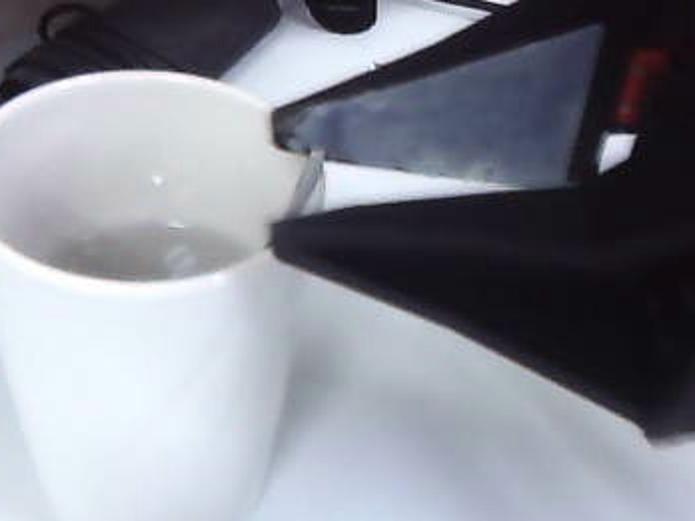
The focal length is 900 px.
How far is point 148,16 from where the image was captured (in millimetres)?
424

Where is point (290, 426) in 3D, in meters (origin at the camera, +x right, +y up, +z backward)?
(-0.019, -0.057, -0.307)

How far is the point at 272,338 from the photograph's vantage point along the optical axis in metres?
0.210

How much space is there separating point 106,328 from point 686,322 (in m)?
0.110

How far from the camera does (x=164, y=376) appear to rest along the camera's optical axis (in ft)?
0.644

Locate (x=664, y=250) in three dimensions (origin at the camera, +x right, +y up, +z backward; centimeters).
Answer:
(5.0, 0.1, -14.6)

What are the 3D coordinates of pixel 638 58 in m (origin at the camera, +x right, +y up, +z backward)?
(0.059, 0.041, -0.191)

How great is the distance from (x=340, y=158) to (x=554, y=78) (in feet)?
0.155

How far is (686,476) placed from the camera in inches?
12.31

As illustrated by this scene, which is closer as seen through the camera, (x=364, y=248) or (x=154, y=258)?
(x=364, y=248)

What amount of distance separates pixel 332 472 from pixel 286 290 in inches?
4.44

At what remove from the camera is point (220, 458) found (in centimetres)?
23.2

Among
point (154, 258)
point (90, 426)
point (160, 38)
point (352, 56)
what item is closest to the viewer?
point (90, 426)

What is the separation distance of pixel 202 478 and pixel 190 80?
104 millimetres

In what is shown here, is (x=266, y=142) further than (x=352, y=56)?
No

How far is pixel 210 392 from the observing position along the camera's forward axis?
0.207m

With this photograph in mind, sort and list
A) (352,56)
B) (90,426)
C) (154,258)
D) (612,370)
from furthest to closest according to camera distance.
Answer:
(352,56)
(154,258)
(90,426)
(612,370)

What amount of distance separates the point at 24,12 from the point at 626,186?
1.338 ft

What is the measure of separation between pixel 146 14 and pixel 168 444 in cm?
26.7

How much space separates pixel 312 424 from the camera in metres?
0.309

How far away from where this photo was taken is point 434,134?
19.7cm

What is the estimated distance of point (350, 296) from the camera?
35.8cm

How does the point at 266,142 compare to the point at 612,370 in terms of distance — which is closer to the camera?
the point at 612,370
